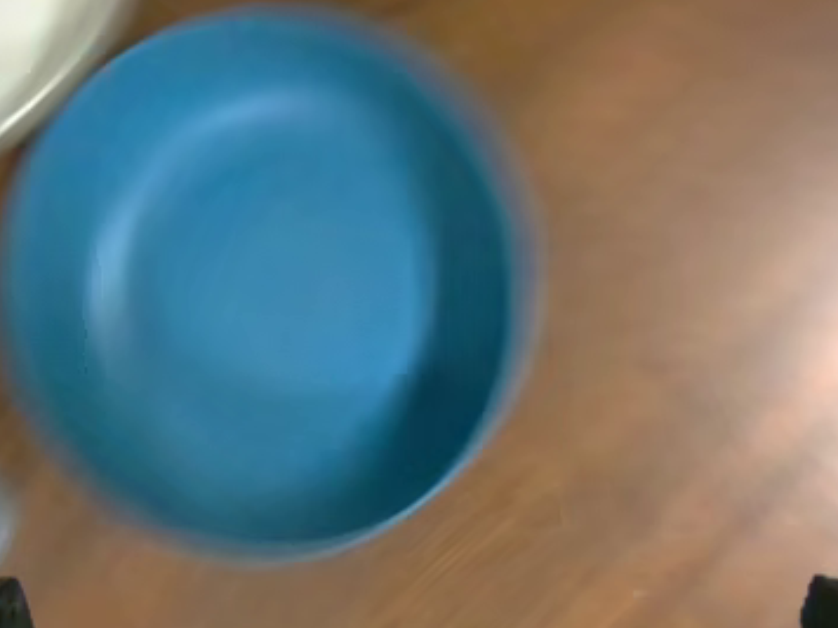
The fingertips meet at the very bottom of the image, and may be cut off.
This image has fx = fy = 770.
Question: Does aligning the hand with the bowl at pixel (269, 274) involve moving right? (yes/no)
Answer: No

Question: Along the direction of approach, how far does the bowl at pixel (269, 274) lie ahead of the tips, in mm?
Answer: 237

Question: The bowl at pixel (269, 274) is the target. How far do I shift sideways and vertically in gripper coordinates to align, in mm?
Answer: left: 57; down: 38

